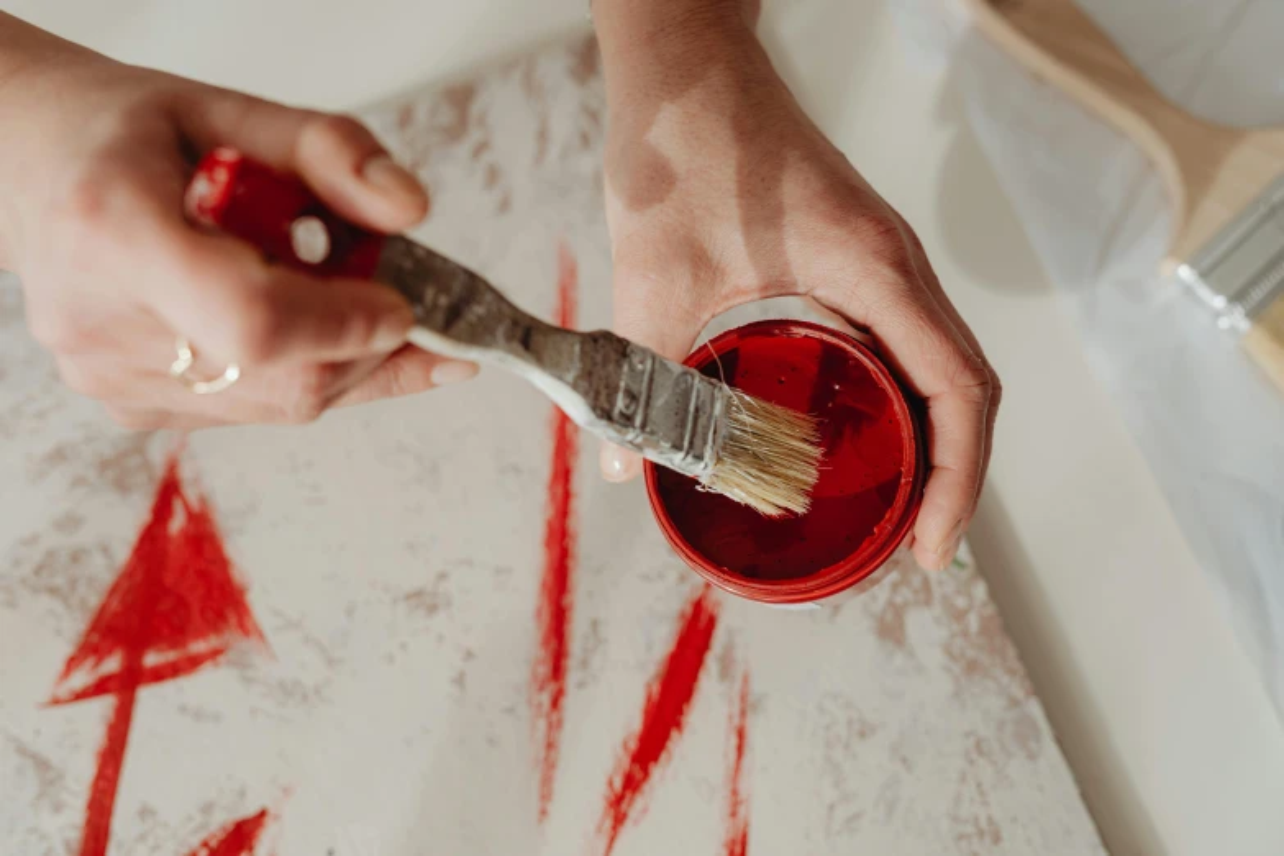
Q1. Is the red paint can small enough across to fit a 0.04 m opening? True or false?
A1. false

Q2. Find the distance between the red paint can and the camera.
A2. Looks like 0.313 m.

